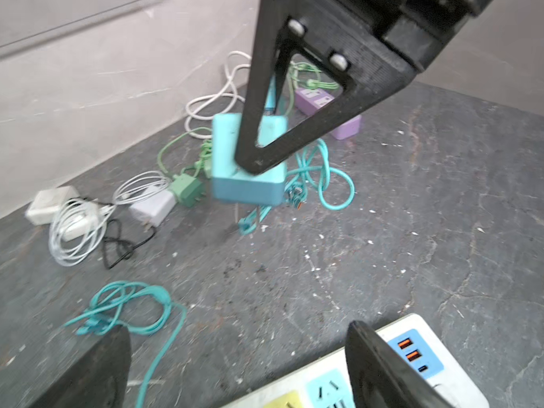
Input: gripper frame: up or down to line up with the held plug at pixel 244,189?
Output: Up.
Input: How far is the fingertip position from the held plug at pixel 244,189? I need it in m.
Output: 0.068 meters.
